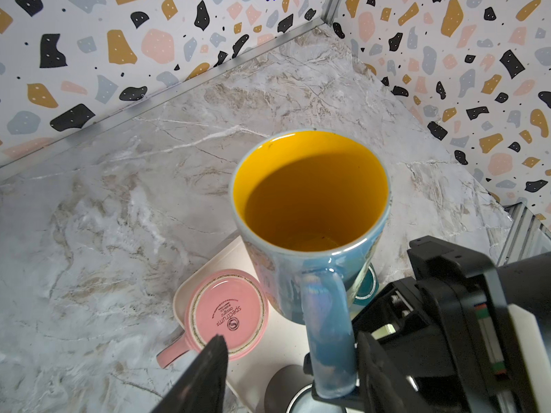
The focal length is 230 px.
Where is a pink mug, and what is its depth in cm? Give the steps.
Pixel: (227, 307)
Edges: (186, 309), (252, 348)
Span in the image = √((252 − 186)² + (348 − 309)²) = 77 px
Real span ≈ 7.7 cm
Distance from the camera = focal length × real span ÷ span in the image = 230 × 7.7 ÷ 77 = 23.0 cm
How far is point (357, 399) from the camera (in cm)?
12.3
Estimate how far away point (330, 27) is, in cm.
63.6
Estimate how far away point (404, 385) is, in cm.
6.6
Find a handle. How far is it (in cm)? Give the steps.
Pixel: (330, 337)
Edges: (307, 336), (352, 329)
Span in the image = √((352 − 307)² + (336 − 329)²) = 46 px
Real span ≈ 1.9 cm
Distance from the camera = focal length × real span ÷ span in the image = 230 × 1.9 ÷ 46 = 9.5 cm
